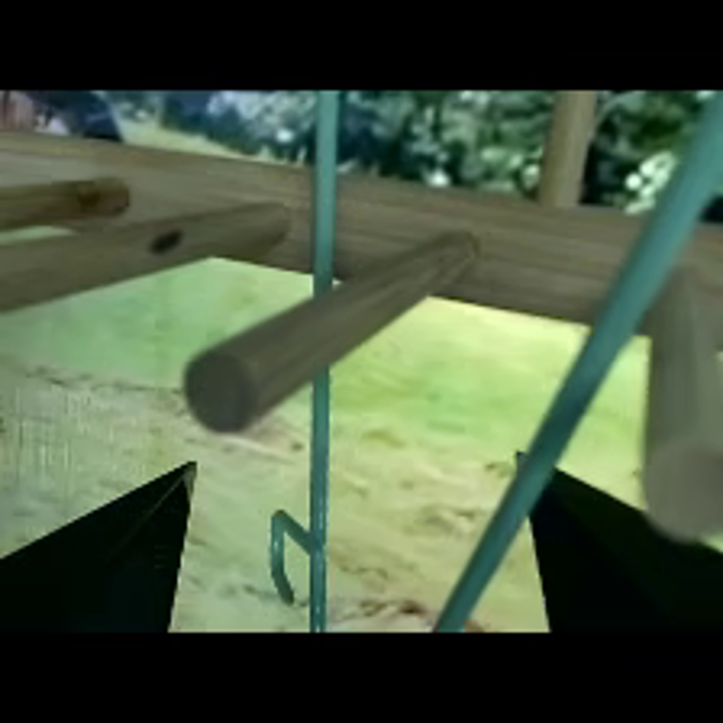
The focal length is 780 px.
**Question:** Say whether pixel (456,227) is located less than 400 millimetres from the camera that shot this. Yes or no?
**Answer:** Yes.

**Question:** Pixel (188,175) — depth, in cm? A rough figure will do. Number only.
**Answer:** 18

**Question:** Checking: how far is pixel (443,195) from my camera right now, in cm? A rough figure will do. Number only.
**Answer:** 16

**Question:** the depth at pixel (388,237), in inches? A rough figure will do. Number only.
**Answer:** 6

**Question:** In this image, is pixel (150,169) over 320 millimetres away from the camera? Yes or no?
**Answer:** No.

